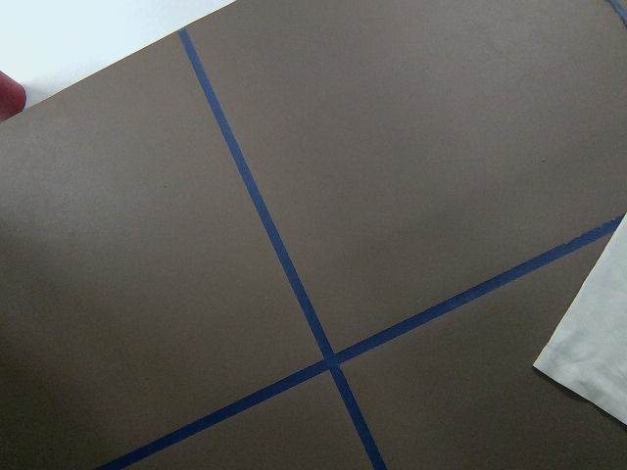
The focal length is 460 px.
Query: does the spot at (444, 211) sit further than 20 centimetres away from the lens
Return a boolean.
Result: True
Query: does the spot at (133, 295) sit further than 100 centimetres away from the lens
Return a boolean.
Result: False
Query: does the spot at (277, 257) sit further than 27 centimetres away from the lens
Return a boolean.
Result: True
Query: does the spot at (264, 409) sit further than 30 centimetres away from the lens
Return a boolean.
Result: True
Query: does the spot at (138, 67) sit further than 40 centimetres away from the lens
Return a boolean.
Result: True
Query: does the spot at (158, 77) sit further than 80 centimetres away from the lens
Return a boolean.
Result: False
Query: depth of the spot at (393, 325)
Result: 40.9 centimetres.
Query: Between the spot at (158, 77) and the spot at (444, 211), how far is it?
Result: 34.0 centimetres.
